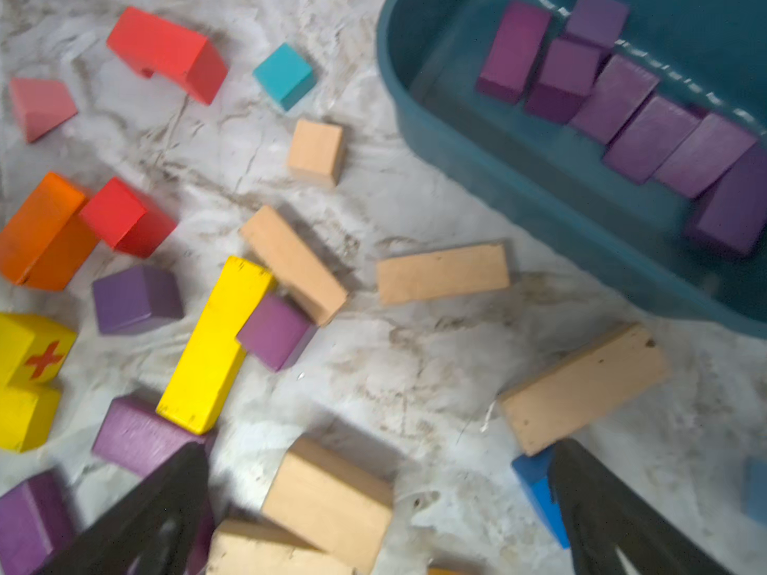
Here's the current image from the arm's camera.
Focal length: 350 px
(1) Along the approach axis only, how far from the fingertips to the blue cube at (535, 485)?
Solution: 4.3 cm ahead.
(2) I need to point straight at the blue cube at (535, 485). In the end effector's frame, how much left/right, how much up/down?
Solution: The gripper should go 7.2 cm to the right and 7.6 cm down.
